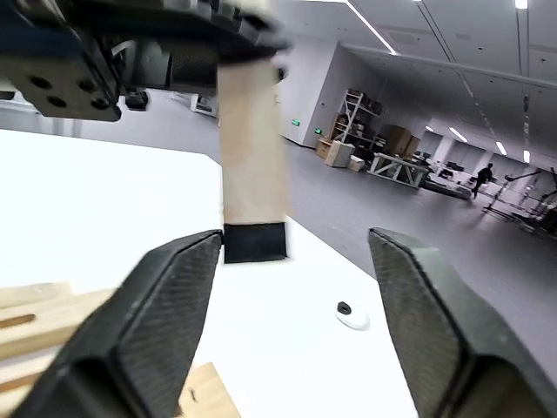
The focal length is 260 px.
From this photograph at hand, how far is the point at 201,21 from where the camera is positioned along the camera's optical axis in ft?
0.37

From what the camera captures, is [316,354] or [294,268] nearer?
[316,354]

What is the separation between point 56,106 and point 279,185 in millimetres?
105

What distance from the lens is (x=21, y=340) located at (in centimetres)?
19.8

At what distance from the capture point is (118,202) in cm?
46.2

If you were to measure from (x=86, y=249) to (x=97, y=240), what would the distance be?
2.4 centimetres

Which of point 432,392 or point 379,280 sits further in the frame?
point 379,280

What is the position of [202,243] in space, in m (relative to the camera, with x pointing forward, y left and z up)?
(0.085, 0.028, -0.007)

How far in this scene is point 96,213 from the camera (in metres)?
0.41

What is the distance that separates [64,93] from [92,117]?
1.7cm

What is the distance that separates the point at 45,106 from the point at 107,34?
42 mm

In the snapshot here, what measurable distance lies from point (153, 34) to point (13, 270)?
306 mm

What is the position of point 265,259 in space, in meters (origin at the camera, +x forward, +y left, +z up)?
(0.122, 0.011, -0.018)

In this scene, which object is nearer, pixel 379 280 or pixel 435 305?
pixel 435 305

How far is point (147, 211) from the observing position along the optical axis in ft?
1.53

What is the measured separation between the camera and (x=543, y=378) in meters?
0.05

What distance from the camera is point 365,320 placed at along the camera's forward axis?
391 millimetres

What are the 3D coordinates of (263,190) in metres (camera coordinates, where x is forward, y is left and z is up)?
(0.126, 0.012, 0.015)

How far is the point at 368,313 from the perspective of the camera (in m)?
0.41

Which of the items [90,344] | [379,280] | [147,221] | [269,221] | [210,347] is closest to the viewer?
[90,344]

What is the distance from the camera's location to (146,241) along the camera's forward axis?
1.282ft

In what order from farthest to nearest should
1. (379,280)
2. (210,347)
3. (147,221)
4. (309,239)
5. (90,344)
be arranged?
(309,239)
(147,221)
(210,347)
(379,280)
(90,344)

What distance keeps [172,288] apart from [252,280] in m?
0.33
